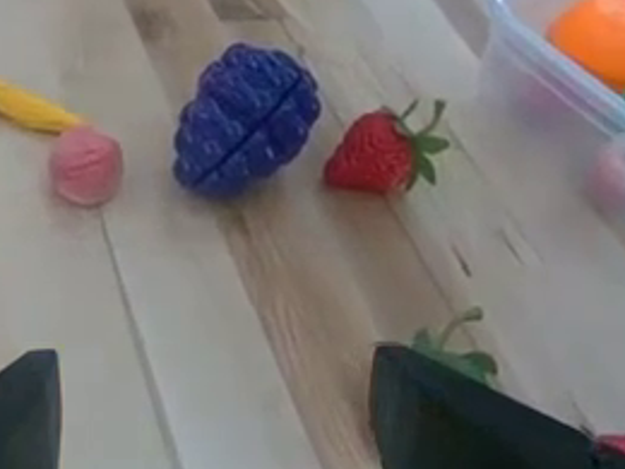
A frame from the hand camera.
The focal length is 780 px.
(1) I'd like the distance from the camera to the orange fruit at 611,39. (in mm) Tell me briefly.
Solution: Estimated at 397 mm.
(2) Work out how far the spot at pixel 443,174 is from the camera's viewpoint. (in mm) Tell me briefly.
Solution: Roughly 364 mm.
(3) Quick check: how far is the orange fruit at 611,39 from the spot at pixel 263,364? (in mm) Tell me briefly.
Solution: Estimated: 239 mm.
